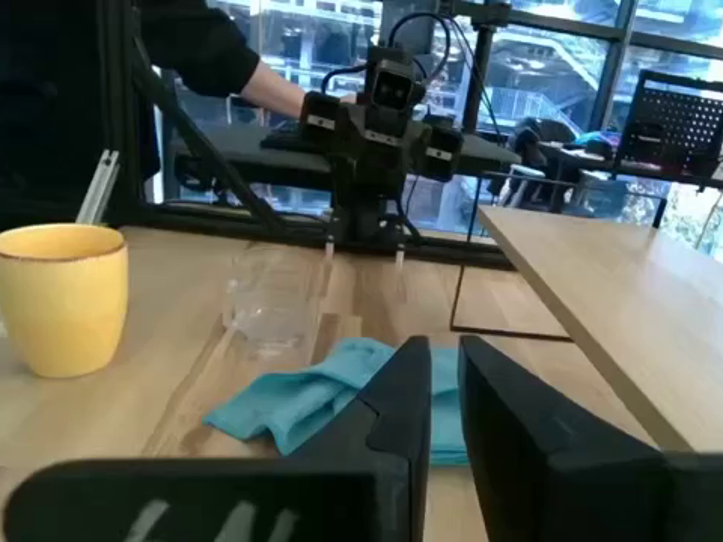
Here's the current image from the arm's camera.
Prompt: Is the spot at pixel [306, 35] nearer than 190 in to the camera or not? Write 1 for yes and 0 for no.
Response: 1

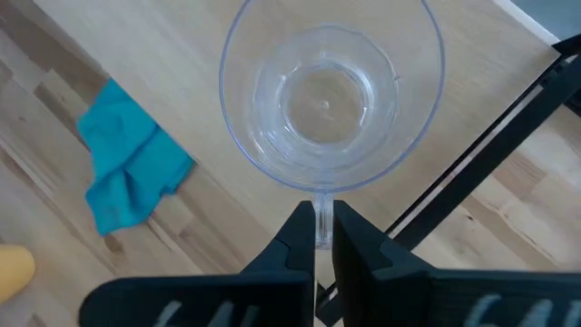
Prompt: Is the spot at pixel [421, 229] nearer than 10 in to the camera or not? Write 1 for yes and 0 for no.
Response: 1

